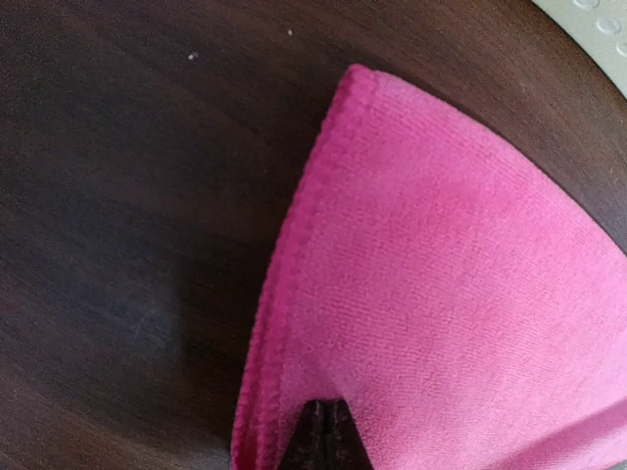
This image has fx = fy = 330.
Query: Is the surface at (444, 401) nearer to the camera than the surface at (272, 121), or the other way round?
Result: The surface at (272, 121).
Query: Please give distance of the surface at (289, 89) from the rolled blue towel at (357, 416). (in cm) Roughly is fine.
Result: No rolled blue towel in this image.
Query: Give a pixel on a pink towel, and its distance along the optical axis in cm.
Result: (441, 295), 9 centimeters
